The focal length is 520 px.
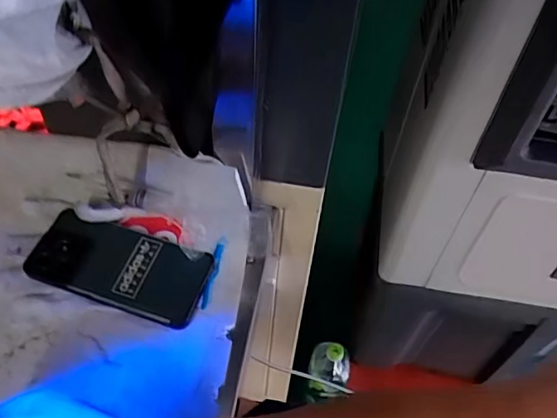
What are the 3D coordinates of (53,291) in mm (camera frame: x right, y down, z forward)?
(-207, 76, 478)

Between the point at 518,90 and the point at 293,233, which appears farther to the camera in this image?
the point at 293,233

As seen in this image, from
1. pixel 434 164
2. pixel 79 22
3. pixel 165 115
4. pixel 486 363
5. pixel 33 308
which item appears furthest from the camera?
pixel 486 363

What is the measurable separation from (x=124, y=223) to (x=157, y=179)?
0.055 meters

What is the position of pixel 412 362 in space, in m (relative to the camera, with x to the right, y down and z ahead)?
(0.276, 0.315, 1.070)

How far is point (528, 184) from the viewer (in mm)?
592

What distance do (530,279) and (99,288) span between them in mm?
584

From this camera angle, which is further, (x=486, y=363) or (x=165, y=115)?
(x=486, y=363)

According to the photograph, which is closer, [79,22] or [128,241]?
[79,22]

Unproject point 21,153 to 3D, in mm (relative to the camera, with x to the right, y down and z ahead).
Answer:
(-263, -57, 533)

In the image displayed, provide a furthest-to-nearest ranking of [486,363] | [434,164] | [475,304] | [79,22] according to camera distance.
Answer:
[486,363] → [475,304] → [434,164] → [79,22]

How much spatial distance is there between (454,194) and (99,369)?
434 millimetres

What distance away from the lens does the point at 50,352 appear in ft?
1.480

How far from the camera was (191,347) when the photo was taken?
46.1 cm

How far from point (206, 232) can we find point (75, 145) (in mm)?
174

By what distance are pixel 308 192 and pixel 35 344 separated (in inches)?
11.70

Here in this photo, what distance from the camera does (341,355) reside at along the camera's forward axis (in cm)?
100.4

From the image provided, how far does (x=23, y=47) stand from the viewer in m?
0.270

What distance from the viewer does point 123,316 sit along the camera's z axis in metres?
0.471

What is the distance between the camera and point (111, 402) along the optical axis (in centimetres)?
42.6

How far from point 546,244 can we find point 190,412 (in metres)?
0.507

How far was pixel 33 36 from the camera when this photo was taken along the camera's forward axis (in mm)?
273

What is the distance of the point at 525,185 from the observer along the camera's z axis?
1.959 ft
